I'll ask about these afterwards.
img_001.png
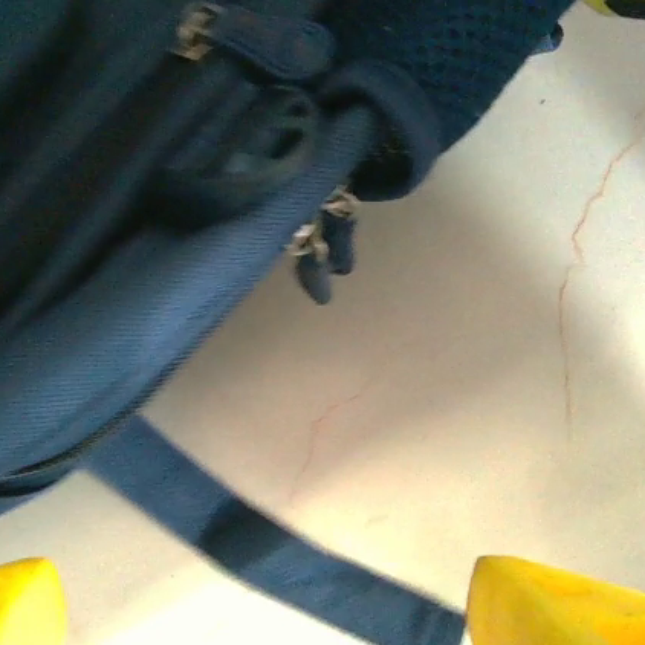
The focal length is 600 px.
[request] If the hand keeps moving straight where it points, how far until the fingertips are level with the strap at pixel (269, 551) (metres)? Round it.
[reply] 0.09 metres
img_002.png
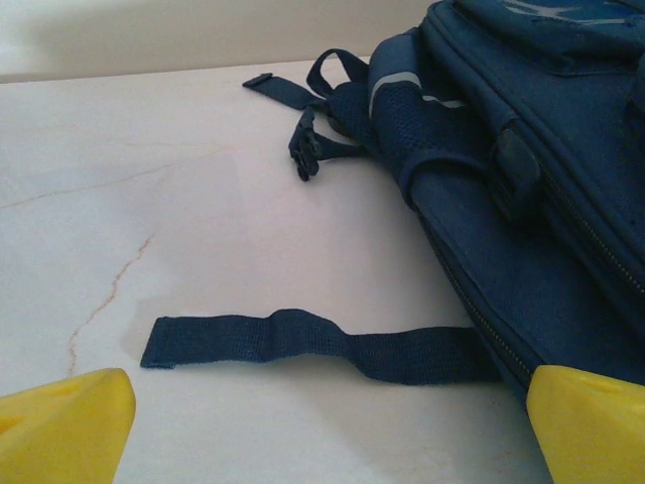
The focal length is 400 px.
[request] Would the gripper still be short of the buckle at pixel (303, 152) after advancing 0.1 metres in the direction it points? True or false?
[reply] true
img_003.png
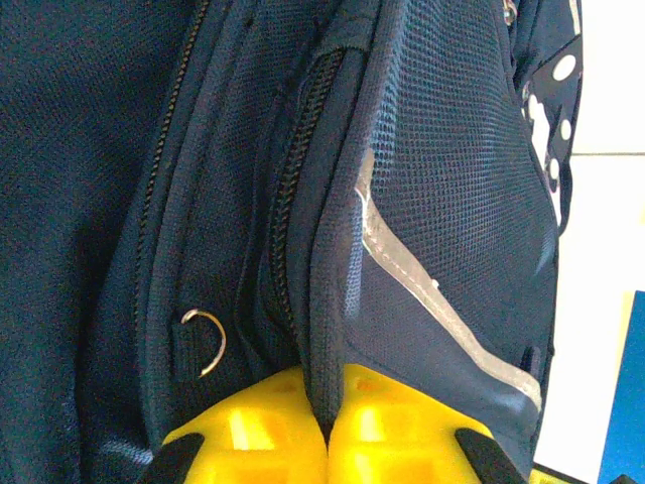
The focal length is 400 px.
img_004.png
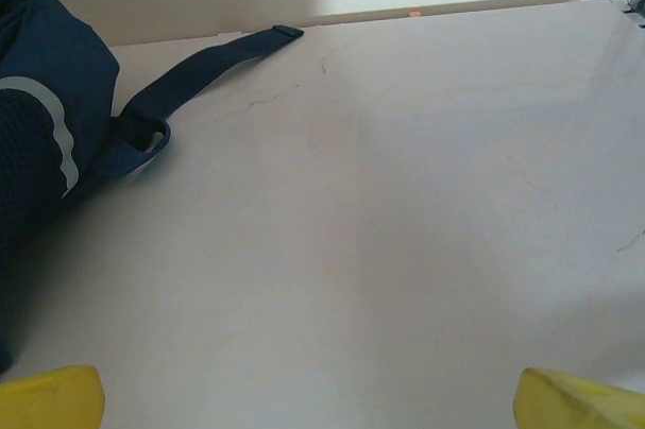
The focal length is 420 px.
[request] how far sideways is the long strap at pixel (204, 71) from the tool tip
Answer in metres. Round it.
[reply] 0.08 metres to the left
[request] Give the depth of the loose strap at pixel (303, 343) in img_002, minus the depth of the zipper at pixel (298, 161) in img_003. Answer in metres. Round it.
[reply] 0.09 metres
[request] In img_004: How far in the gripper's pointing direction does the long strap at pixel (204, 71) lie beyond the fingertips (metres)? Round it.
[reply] 0.27 metres
